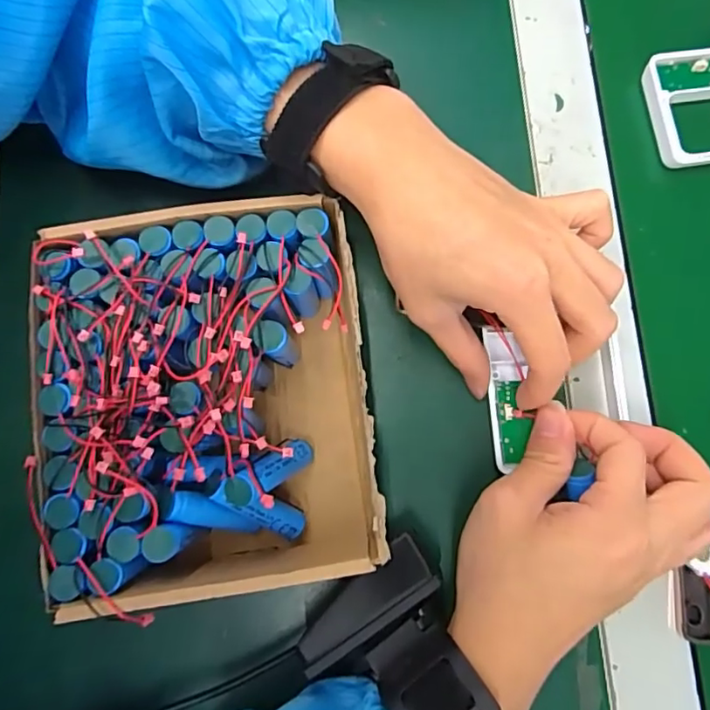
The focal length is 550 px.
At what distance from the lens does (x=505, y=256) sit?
0.213 metres

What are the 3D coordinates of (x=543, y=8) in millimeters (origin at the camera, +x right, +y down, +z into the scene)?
(113, -207, 317)

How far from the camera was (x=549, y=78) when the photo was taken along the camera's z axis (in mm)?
311

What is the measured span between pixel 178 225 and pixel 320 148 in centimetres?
7.4

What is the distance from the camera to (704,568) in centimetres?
26.5

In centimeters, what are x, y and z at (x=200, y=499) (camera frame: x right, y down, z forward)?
(-6.7, 6.3, 24.6)

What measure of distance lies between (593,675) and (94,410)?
10.18 inches

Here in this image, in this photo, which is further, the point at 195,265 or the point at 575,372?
the point at 575,372

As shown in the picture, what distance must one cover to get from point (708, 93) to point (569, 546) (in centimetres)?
27.1

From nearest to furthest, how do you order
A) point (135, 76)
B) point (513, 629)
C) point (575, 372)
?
point (513, 629) → point (135, 76) → point (575, 372)

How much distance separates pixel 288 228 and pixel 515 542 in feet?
0.541

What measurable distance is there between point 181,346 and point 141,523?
7.4cm

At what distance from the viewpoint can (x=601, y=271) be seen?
239mm

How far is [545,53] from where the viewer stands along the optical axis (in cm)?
31.4

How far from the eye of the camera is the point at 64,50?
10.38 inches

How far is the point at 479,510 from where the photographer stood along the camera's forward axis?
0.775 feet

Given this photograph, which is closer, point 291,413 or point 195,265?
point 195,265

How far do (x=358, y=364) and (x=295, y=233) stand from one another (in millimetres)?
65

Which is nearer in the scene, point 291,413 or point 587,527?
point 587,527

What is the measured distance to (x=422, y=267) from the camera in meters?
0.226

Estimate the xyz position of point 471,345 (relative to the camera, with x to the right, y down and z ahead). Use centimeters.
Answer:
(5.5, -0.5, 26.0)

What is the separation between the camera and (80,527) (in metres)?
0.232

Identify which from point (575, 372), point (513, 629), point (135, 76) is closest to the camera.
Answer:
point (513, 629)
